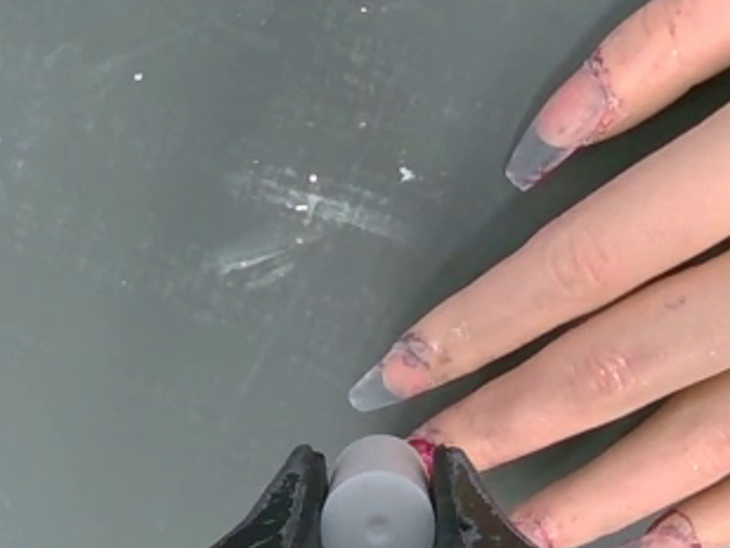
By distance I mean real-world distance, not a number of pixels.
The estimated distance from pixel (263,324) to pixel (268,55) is 0.053 m.
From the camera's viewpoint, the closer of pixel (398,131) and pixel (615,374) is pixel (615,374).
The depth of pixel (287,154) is 0.183 m.
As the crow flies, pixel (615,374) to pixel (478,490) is 0.044 m.
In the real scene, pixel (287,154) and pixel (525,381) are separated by 0.064 m, point to point.
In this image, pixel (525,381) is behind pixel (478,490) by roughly 0.041 m.
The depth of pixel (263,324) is 0.190 m.
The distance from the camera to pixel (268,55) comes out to 0.180 m.
